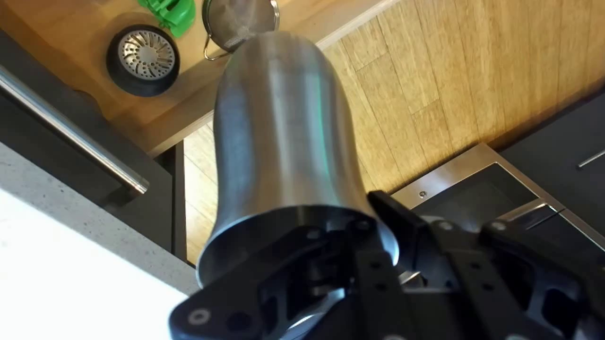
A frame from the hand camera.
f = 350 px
(1) How distant is the point at (371, 142) from the point at (48, 163)? Give it in centimetres. Number only.
Solution: 124.3
(2) How distant is the point at (91, 118) from the point at (160, 236)? Give it in centimetres. Number only.
Solution: 14.5
(3) How distant is the point at (391, 94) from the point at (376, 234)? Give it in centimetres. Number only.
Solution: 124.5
(4) Work out how much farther the point at (160, 236) lies from the camera than the point at (48, 163) does. Give it in centimetres. Number only.
Solution: 7.6
(5) I'd like the distance from the camera to the point at (391, 94). Give it in centimetres. Number only.
Solution: 129.1
